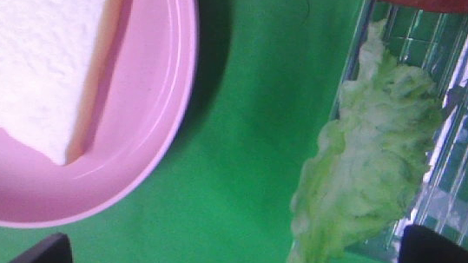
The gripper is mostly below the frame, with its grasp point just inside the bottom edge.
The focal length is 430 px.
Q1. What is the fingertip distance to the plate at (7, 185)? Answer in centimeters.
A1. Roughly 18.1 cm

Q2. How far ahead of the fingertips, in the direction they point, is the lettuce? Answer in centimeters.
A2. Roughly 9.9 cm

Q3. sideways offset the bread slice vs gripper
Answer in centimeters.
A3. Left: 8.9 cm

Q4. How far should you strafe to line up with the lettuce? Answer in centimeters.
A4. Right: 6.9 cm

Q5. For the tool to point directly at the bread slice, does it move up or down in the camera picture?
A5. Up

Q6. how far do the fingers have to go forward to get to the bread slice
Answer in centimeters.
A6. Roughly 11.7 cm

